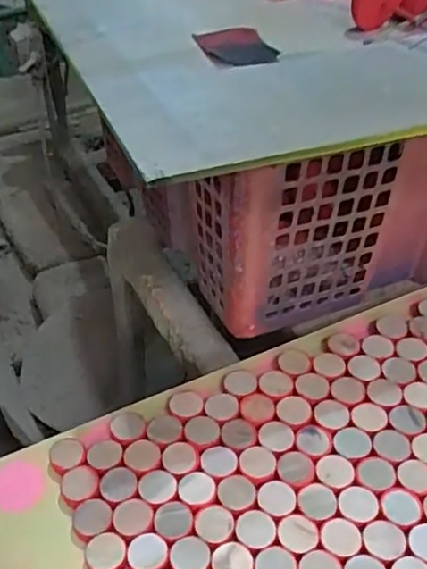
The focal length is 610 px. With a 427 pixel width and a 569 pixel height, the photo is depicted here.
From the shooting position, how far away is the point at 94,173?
5.031 ft

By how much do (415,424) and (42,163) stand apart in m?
1.431

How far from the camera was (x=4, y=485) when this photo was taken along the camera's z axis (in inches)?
13.97

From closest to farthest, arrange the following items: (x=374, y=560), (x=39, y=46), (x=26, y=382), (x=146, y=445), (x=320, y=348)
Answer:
(x=374, y=560), (x=146, y=445), (x=320, y=348), (x=26, y=382), (x=39, y=46)

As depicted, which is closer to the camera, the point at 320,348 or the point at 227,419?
the point at 227,419

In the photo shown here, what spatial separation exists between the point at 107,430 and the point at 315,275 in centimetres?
17.6

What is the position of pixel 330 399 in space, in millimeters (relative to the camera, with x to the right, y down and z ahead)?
(75, 74, 386)

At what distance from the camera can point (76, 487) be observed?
1.127ft

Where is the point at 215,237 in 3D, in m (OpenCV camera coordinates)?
(0.001, -0.031, 0.412)

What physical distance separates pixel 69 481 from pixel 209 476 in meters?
0.083

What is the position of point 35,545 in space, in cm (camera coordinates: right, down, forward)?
(-10.1, 14.7, 32.9)

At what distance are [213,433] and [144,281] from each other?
0.651ft

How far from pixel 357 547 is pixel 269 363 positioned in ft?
0.449

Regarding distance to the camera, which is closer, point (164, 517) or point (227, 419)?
point (164, 517)

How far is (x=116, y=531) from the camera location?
32.0cm

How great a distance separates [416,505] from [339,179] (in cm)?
19.2

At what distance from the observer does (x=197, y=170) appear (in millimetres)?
272

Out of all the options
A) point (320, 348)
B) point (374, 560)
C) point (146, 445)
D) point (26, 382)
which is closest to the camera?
point (374, 560)

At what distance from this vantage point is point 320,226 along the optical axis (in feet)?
1.294

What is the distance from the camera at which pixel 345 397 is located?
1.272 feet

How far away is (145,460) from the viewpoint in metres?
0.353

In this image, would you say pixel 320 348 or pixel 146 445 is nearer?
pixel 146 445

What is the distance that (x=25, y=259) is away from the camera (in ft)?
4.739
